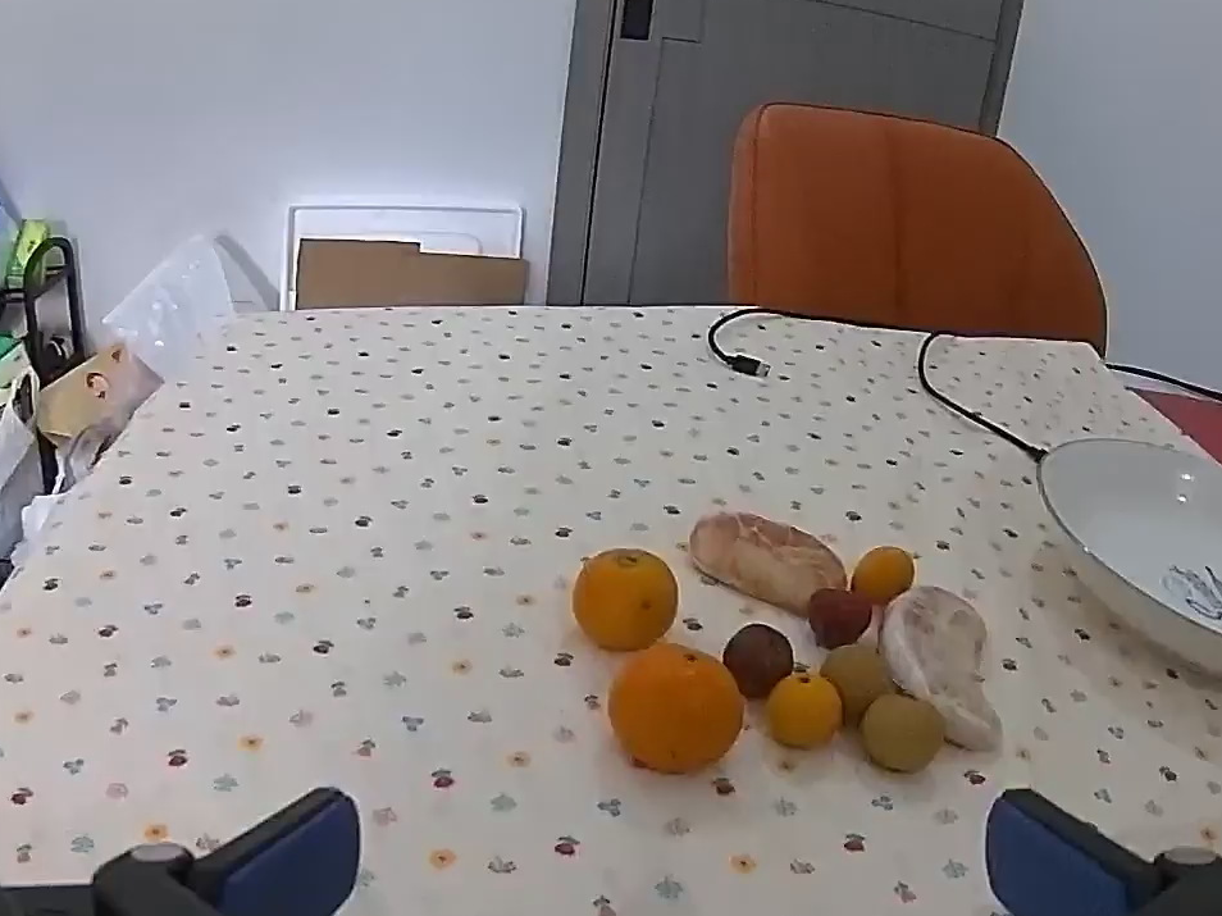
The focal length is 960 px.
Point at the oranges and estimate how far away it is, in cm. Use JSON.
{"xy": [676, 706], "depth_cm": 29.4}
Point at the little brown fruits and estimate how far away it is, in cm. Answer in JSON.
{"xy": [903, 732], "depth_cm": 31.2}
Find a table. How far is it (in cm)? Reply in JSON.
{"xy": [382, 511], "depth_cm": 41.5}
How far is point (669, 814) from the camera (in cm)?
29.0
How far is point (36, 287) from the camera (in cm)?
145.6
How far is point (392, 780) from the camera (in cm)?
28.5
